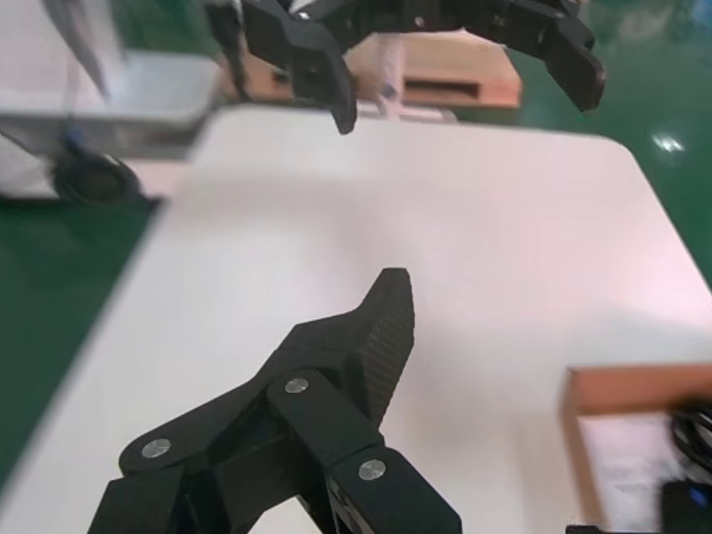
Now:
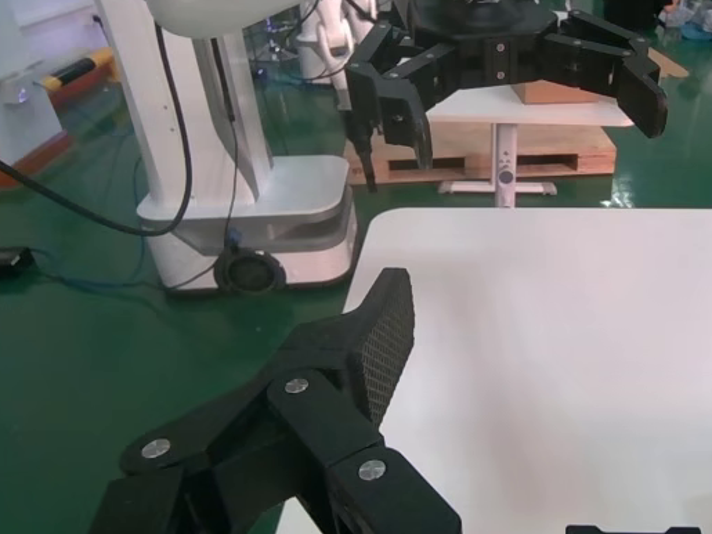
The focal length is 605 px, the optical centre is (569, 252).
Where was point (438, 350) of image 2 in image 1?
[272, 259]
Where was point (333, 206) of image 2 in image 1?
[197, 112]
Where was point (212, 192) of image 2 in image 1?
[43, 85]
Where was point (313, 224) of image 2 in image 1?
[175, 132]
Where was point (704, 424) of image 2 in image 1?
[548, 343]
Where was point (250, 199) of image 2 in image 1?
[96, 98]
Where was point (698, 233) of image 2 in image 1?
[574, 158]
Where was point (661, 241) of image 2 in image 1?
[534, 163]
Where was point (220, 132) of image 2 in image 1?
[53, 14]
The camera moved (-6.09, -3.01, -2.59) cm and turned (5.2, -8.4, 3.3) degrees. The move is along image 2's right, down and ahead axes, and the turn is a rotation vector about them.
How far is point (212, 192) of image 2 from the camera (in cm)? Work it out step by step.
In image 1: (43, 85)
Lens distortion: too large to triangulate
Depth ≈ 153.9 cm
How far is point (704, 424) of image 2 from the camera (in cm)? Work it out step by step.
In image 1: (548, 343)
Lens distortion: small
With the camera's turn undone = (548, 343) rotated by (-5.2, 8.4, -3.3) degrees = (644, 399)
Disparity in x = 644 - 704 = -60 px
Pixels from centre = 644 - 569 = 75 px
Depth = (focal length × move right - pixels from centre × move ahead) / disparity = (605 × (-6.09) - 75 × (-2.59)) / (-60) = (-3684.45 - (-194.25)) / (-60) = -3490.2 / (-60) = 58.2 cm
